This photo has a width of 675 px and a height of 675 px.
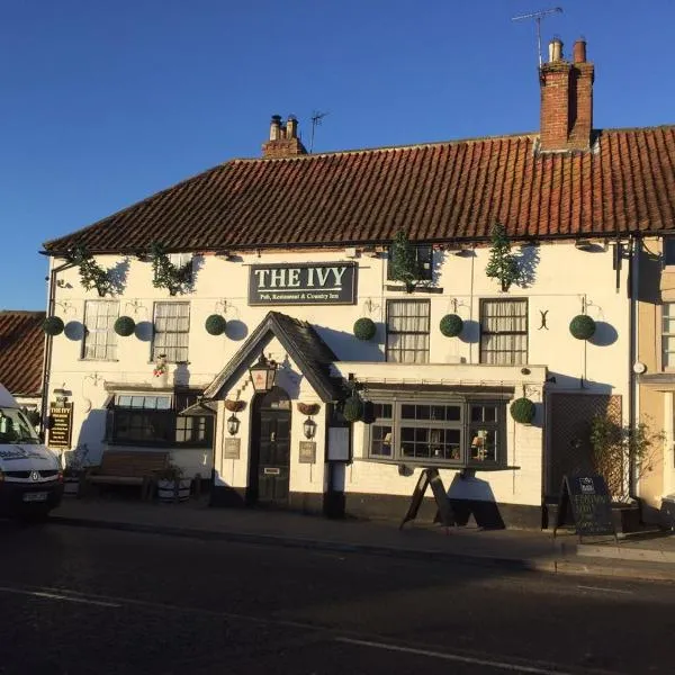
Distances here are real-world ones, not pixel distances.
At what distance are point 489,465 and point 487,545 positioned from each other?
2258 mm

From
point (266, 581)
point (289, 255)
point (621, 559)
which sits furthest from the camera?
point (289, 255)

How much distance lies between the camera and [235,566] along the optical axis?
32.6 ft

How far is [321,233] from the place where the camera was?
55.8 feet

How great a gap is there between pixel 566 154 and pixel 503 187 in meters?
2.07

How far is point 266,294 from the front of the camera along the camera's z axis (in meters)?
17.0

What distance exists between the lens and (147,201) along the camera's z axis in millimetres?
20453

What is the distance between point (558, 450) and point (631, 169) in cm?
712

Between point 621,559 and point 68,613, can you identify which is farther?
point 621,559

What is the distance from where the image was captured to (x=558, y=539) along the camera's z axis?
1302 centimetres

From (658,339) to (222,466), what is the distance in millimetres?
9545

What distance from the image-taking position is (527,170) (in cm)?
1805

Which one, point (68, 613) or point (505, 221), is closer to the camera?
point (68, 613)

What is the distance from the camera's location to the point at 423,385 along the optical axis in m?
14.6

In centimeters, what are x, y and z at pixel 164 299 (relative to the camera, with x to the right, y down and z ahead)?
(-431, -94, 1784)

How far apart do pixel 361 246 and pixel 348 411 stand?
414 cm

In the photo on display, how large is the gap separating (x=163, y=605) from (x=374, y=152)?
16005mm

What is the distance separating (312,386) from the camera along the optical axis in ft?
48.8

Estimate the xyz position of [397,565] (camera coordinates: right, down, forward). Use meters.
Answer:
(0.90, 3.40, 10.66)

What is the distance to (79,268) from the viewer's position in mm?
18375

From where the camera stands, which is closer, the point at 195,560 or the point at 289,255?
the point at 195,560

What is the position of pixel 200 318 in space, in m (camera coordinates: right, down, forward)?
(-3.33, -0.45, 17.44)

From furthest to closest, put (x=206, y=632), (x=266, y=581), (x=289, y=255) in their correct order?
(x=289, y=255)
(x=266, y=581)
(x=206, y=632)
